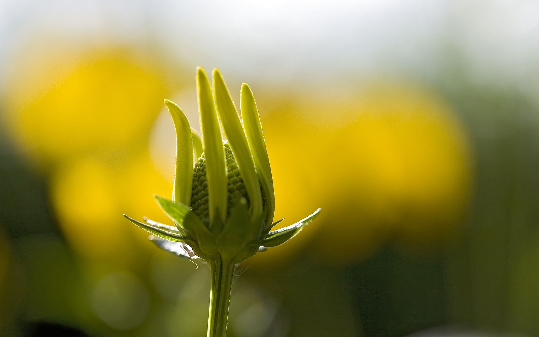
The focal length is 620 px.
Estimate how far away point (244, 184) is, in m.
0.104
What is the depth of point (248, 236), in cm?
10.4
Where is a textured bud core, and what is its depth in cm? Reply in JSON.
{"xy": [202, 186], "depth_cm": 10.5}
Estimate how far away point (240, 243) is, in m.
0.104
